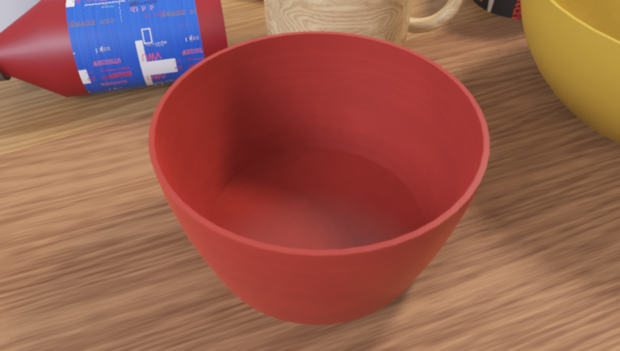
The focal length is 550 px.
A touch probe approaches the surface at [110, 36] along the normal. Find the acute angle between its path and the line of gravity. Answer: 55°
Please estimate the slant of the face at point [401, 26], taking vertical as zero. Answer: 2°
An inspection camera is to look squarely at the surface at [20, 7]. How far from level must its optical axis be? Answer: 4°
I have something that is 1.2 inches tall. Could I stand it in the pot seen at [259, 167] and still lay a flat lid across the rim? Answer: yes
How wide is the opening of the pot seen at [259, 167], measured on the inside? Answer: 5.2 inches
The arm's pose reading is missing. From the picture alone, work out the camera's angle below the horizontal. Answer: 46°
